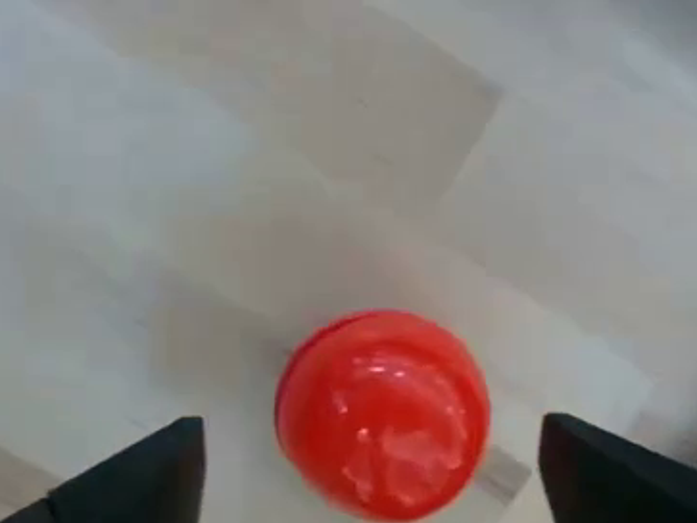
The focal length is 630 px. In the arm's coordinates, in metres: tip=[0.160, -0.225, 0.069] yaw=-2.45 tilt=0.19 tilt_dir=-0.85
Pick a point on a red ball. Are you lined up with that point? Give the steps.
Red ball: pixel (381, 391)
Spot straight below the gripper: (374, 393)
Offset right in the picture ~ 0.001 m
Offset up in the picture ~ 0.000 m
Picture right, in the arm's axes = (cos(yaw), sin(yaw)) = (cos(-2.45), sin(-2.45)) = (-0.770, -0.638)
Picture up, in the arm's axes = (-sin(yaw), cos(yaw)) = (0.638, -0.770)
Move = offset right * picture right + offset up * picture up = 0.001 * (-0.770, -0.638) + 0.000 * (0.638, -0.770) = (-0.001, -0.001) m
Target = tip + move = (0.160, -0.225) + (-0.001, -0.001) = (0.159, -0.226) m
Distance to move = sqrt((-0.001)**2 + (-0.001)**2) = 0.001 m
Lined up (within 0.02 m)? 0.001 < 0.02, so yes
